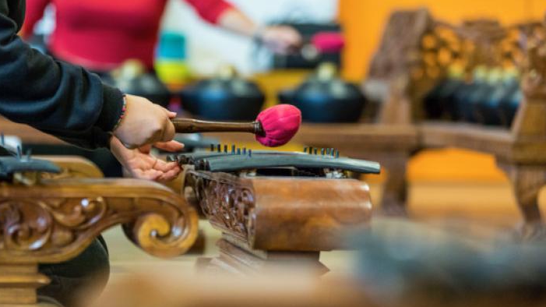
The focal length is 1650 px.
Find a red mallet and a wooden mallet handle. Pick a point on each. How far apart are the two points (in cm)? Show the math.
Red mallet: at (263, 128), depth ≈ 310.1 cm
Wooden mallet handle: at (216, 126), depth ≈ 310.5 cm
Offset across the image ≈ 8.8 cm
Depth offset = 310.5 - 310.1 = 0.4 cm
Distance = √(offset across the image² + depth offset²) = √(8.8² + 0.4²) = 8.8 cm
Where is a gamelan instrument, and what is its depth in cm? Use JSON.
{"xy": [277, 202], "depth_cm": 282.7}
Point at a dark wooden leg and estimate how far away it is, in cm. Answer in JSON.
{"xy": [529, 197], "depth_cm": 492.7}
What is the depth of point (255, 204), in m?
2.832
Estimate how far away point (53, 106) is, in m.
2.879
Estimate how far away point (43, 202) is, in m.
2.801
